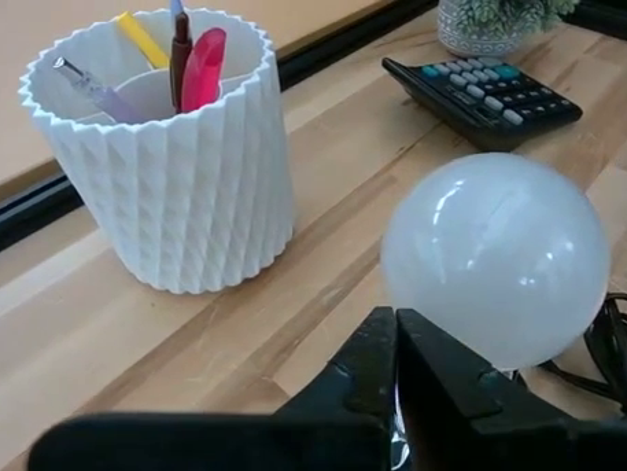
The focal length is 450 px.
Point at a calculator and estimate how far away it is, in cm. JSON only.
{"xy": [493, 103], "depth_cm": 35.5}
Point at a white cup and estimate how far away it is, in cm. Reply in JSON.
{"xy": [179, 177], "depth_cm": 19.5}
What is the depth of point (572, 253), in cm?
10.0
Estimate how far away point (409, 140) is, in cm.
36.9
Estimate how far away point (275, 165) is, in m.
0.236
